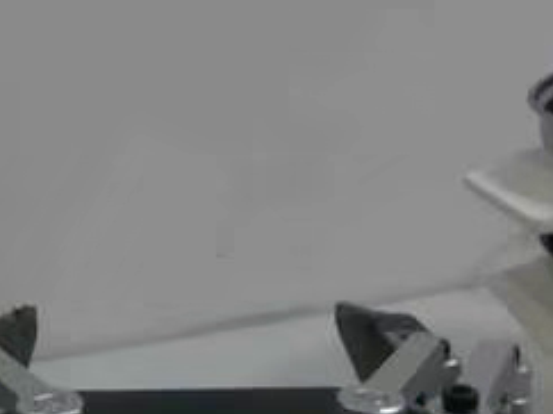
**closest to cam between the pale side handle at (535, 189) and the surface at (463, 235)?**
The pale side handle at (535, 189) sits closer.

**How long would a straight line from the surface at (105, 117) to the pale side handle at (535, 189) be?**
Straight line: 401 mm.

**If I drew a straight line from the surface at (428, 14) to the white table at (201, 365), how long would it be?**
Estimated: 356 mm.

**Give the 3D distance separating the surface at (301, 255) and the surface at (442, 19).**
Close to 242 mm.

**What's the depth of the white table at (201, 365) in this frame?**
The white table at (201, 365) sits about 649 mm away.

